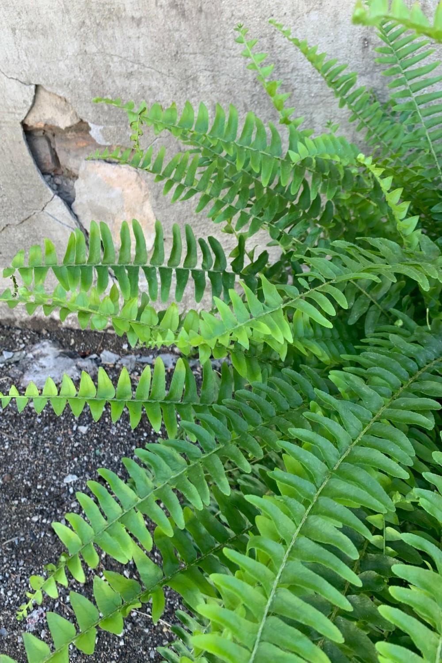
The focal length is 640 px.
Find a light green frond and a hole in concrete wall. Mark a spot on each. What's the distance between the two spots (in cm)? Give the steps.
Light green frond: at (352, 97), depth ≈ 71.5 cm
Hole in concrete wall: at (83, 176), depth ≈ 97.0 cm
Offset across the image ≈ 35.5 cm
Depth offset = 97.0 - 71.5 = 25.5 cm
Straight-line distance = √(offset across the image² + depth offset²) = √(35.5² + 25.5²) = 43.7 cm
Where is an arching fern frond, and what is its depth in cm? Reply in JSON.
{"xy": [174, 461], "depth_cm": 53.1}
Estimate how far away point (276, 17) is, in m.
0.775
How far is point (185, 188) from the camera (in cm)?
71.6
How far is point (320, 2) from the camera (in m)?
0.764
